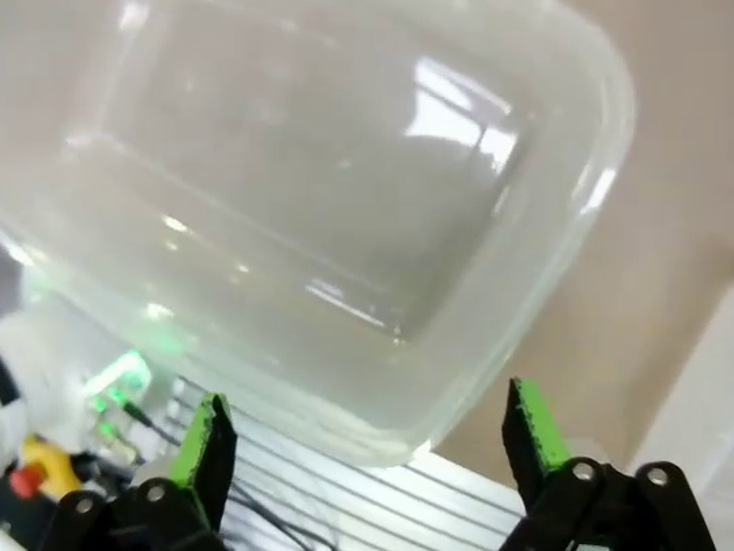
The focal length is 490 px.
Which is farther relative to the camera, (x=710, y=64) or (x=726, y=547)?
(x=726, y=547)

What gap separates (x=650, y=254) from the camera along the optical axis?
0.865 ft

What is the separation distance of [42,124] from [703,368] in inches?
20.74

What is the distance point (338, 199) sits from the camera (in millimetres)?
296

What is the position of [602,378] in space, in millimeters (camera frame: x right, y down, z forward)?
(150, 65, 285)

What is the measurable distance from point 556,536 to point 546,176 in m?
0.23

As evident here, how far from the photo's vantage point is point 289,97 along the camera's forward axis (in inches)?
11.38

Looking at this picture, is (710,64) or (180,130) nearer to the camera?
(710,64)

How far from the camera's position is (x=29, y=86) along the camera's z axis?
0.33 metres

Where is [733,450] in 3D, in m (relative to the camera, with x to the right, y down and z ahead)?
(0.269, 0.126, 0.272)

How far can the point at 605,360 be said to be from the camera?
28.2cm

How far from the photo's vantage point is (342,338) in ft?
1.03

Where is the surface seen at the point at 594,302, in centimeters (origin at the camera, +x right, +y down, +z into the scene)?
(13.8, 1.6, 27.7)

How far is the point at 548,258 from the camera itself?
0.912 feet

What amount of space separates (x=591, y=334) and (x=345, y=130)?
195 millimetres

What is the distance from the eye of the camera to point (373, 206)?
29.3 cm

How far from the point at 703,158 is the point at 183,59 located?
13.44 inches

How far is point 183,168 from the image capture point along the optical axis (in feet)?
1.03

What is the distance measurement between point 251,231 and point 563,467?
25.5 cm

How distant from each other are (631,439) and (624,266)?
12.1cm
